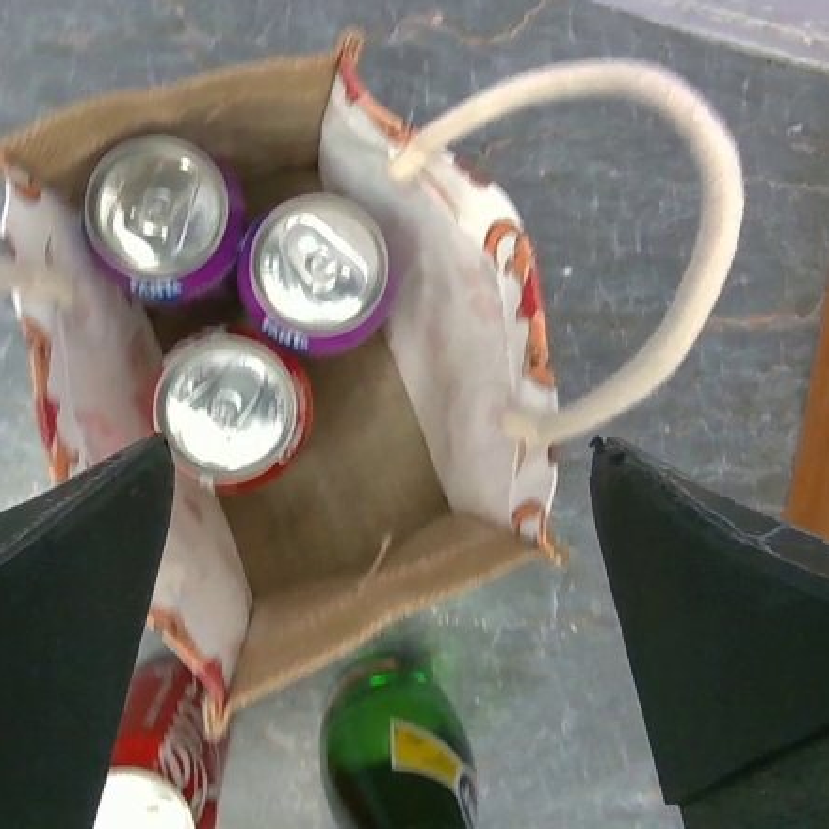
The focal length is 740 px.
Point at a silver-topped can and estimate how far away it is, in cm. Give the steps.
Pixel: (164, 211)
Endpoints: (101, 160), (227, 276)
Size in pixels = √((227 - 101)² + (276 - 160)²) = 171 px
Actual size ≈ 6.4 cm
Distance = focal length · actual size / size in pixels = 740 · 6.4 / 171 = 27.7 cm
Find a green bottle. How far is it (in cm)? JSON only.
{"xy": [398, 771], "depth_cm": 28.1}
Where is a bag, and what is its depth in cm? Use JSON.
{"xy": [415, 494], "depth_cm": 40.1}
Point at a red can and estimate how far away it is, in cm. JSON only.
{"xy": [164, 777], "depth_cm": 27.5}
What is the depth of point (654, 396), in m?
0.423
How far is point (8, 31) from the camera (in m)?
0.389
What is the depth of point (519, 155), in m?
0.419
